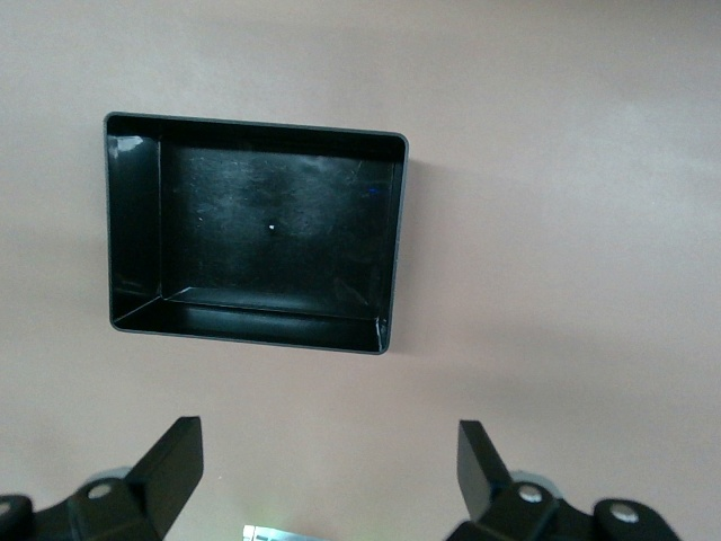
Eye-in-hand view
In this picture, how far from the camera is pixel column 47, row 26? about 0.532 m
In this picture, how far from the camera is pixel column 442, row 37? about 0.521 m
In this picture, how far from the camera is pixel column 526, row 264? about 0.567 m
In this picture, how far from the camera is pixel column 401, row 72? about 0.530 m
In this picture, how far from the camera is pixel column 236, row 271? about 0.582 m
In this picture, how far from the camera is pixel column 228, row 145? about 0.551 m
